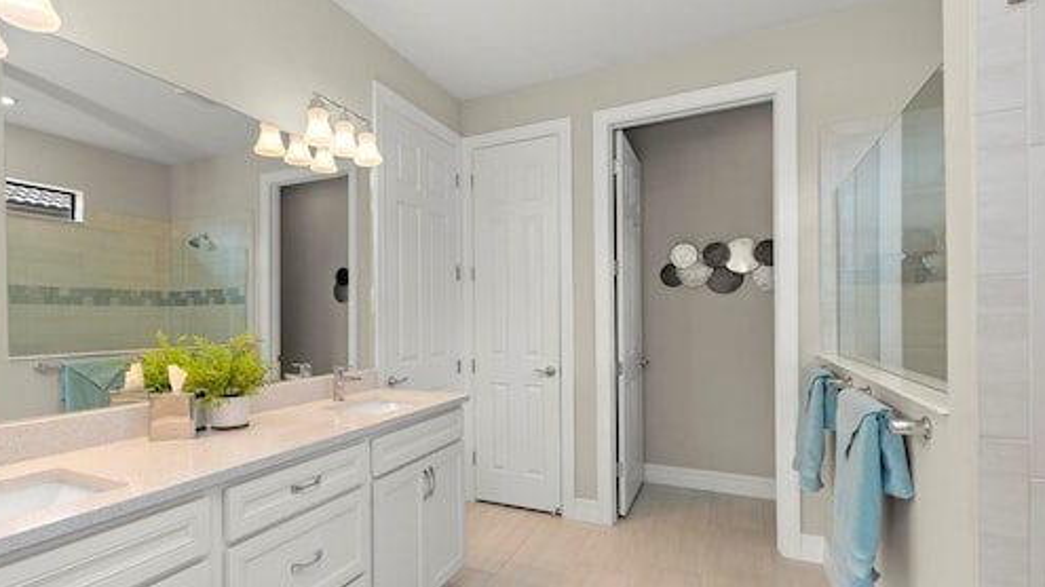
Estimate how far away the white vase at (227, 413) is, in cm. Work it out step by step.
Edge pixels: (208, 412), (250, 412)
True size ≈ 13.6 cm
Size in the image = 250 - 208 = 42 px
Focal length ≈ 550 px
Distance from the camera = focal length · true size / size in the image = 550 · 13.6 / 42 = 178.1 cm
